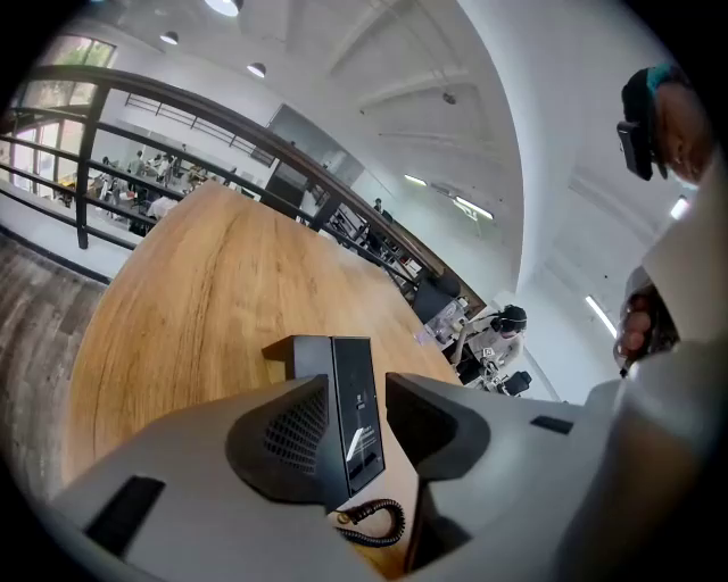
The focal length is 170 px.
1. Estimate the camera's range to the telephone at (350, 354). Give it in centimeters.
19.4 cm.
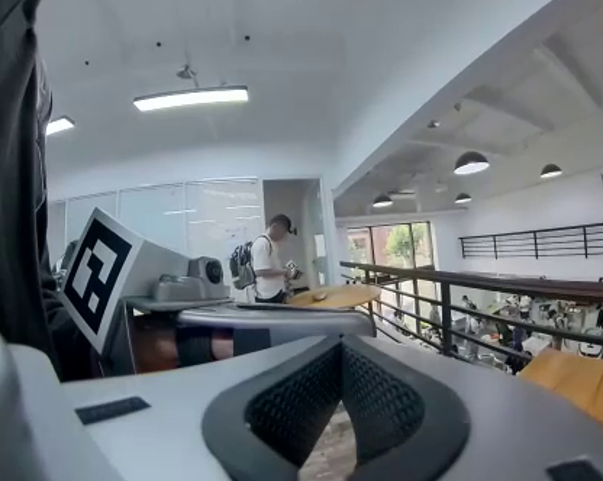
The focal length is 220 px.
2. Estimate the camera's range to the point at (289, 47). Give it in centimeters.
211.9 cm.
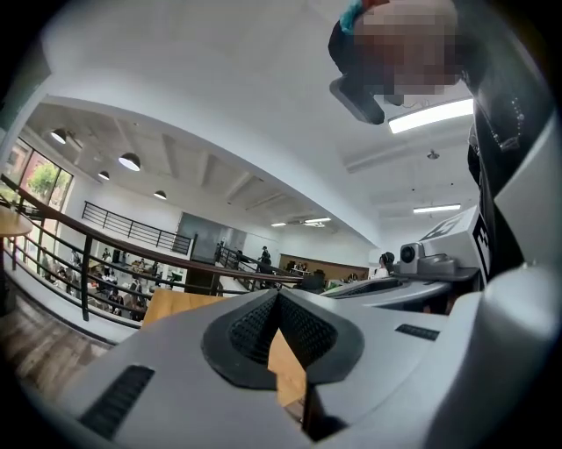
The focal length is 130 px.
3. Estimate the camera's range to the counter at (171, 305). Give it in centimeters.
60.8 cm.
